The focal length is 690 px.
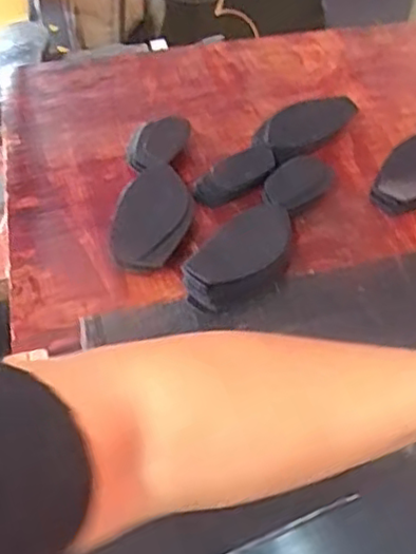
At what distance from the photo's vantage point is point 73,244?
0.655 m

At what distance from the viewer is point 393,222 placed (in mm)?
668

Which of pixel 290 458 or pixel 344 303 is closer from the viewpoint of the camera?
pixel 290 458

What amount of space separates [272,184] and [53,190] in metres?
0.222

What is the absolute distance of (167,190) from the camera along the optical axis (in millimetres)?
661

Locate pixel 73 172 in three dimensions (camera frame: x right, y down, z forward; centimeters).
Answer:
(-13.9, -10.9, 71.6)

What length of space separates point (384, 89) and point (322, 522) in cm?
57.0

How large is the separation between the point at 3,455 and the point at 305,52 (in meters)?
0.724

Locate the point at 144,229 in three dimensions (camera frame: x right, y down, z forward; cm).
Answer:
(-5.8, -4.4, 63.2)

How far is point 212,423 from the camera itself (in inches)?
12.46

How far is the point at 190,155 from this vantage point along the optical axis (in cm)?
70.3

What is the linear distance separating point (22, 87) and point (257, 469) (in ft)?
2.067

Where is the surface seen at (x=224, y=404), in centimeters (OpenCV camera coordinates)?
(0.8, 5.7, 32.1)

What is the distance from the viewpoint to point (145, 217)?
642mm

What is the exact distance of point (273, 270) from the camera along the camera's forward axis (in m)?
0.593

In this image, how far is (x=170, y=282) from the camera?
60.7cm

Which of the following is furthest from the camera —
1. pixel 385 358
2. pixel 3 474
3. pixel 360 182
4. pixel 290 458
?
pixel 360 182

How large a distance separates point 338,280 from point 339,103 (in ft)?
0.728

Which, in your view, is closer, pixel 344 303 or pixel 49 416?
pixel 49 416

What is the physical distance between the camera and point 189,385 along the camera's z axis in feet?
1.048

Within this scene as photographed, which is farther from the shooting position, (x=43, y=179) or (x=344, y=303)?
(x=43, y=179)

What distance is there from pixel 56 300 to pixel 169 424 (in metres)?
0.326

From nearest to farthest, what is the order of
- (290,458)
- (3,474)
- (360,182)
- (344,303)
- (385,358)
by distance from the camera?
(3,474) < (290,458) < (385,358) < (344,303) < (360,182)
